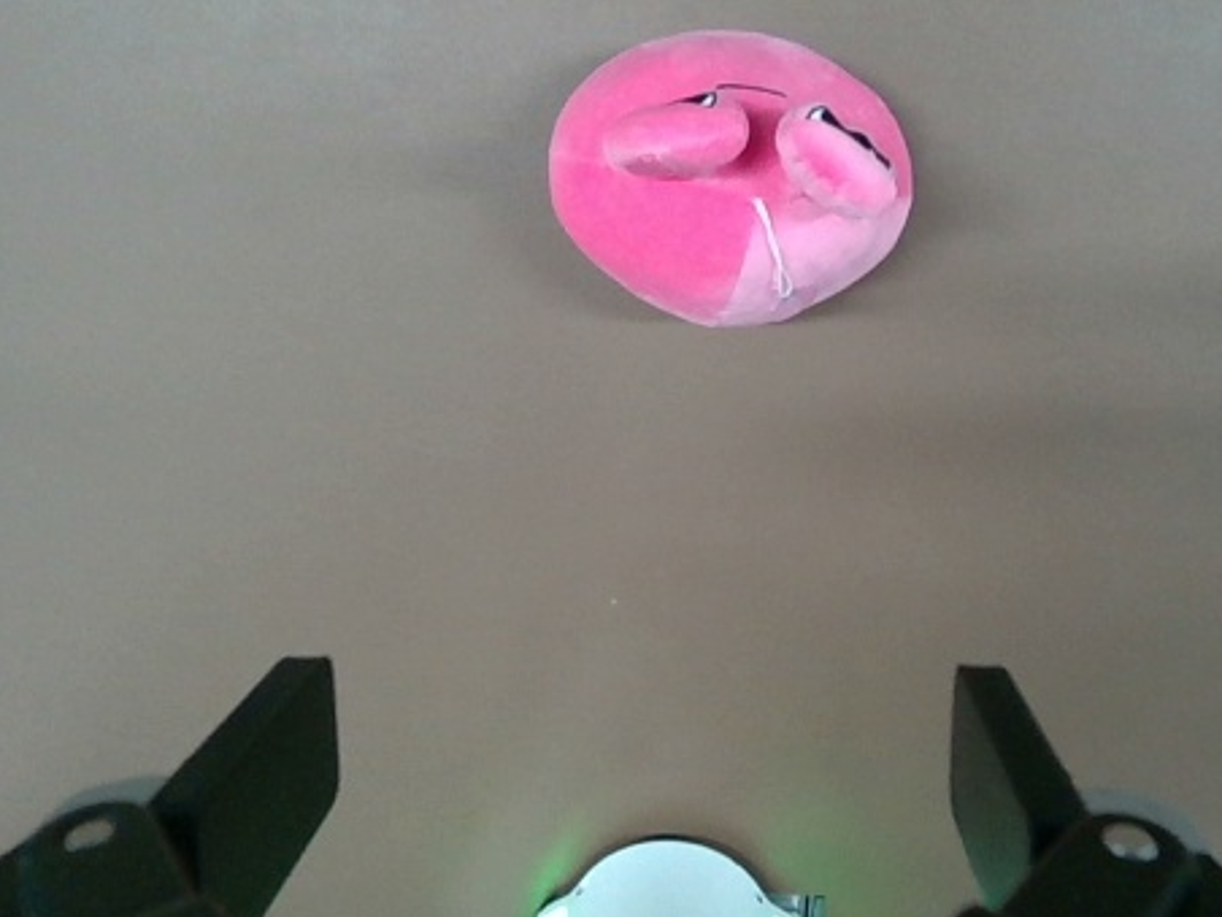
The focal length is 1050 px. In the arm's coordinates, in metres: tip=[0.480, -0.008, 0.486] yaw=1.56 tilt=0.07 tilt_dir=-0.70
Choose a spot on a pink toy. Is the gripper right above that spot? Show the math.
Pink toy: pixel (731, 174)
Going straight down, the gripper lands at: (727, 330)
Offset right in the picture ≈ 0.007 m
Offset up in the picture ≈ 0.090 m
Picture right, in the arm's axes = (cos(yaw), sin(yaw)) = (cos(1.56), sin(1.56)) = (0.011, 1.000)
Picture up, in the arm's axes = (-sin(yaw), cos(yaw)) = (-1.000, 0.011)
Move = offset right × picture right + offset up × picture up = 0.007 × (0.011, 1.000) + 0.090 × (-1.000, 0.011) = (-0.090, 0.008) m
Target = tip + move = (0.480, -0.008) + (-0.090, 0.008) = (0.390, 0.000) m
Distance to move = √((-0.090)² + 0.008²) = 0.090 m
Lined up (within 0.02 m)? 0.090 ≥ 0.02, so no
